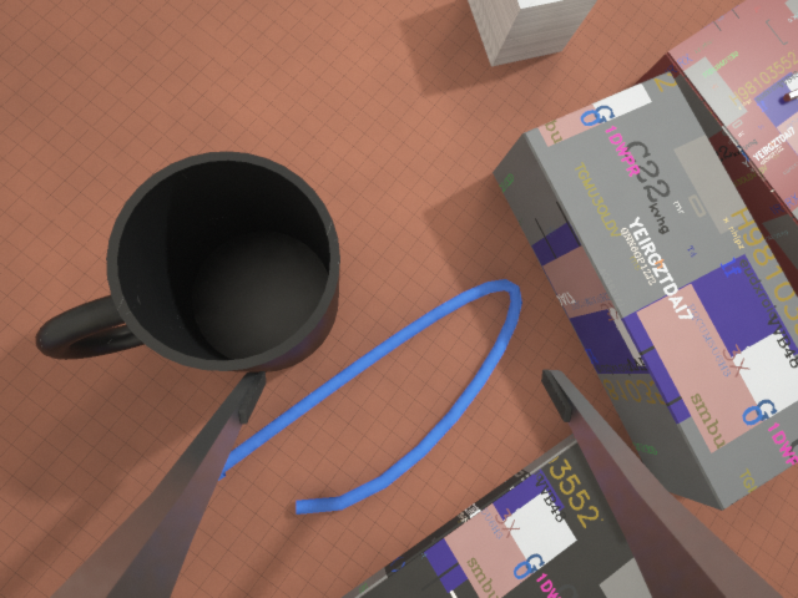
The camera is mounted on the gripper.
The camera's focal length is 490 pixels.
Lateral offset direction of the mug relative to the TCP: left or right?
left
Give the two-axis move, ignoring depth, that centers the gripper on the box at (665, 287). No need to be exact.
4 in to the right, then 0 in up
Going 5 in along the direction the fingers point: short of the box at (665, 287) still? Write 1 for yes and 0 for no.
0
